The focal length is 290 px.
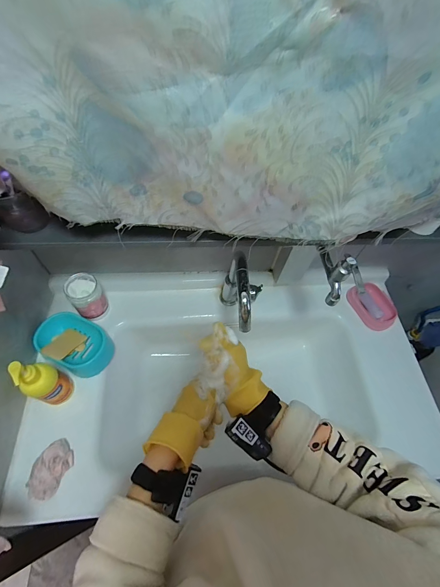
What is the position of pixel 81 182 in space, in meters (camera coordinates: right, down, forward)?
(-0.170, -0.137, 0.353)

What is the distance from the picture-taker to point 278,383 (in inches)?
33.56

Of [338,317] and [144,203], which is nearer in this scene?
[144,203]

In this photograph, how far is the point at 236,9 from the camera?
0.227m

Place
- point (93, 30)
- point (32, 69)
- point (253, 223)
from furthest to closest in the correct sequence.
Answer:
1. point (253, 223)
2. point (32, 69)
3. point (93, 30)

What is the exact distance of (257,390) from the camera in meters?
0.443

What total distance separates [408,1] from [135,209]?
0.343 meters

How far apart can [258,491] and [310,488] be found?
7.1cm

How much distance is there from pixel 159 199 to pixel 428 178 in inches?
13.11

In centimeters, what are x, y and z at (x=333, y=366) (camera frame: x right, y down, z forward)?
(30.9, 19.9, 78.0)

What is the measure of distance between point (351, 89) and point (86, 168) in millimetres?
304

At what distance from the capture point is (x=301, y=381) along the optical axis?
0.830 metres

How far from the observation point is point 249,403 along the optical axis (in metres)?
0.435

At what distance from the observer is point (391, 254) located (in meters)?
1.080

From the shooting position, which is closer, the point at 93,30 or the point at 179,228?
the point at 93,30

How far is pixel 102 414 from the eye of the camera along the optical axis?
63.7 centimetres

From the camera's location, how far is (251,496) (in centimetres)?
38.4

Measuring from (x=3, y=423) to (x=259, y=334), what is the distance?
628 mm

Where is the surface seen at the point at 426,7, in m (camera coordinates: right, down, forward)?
(0.177, -0.246, 0.245)

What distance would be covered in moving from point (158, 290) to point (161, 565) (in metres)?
0.550

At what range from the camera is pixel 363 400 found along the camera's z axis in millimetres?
728

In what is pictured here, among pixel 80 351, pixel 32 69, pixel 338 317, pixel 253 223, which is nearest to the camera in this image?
pixel 32 69

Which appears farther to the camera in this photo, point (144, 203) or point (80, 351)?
point (80, 351)
